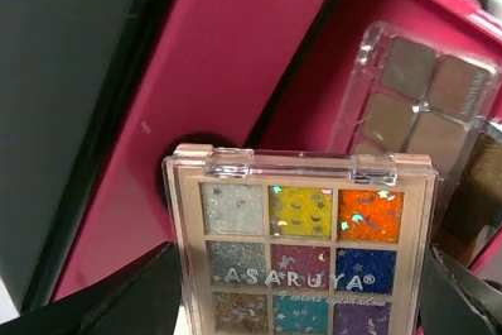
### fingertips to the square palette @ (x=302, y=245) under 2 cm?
yep

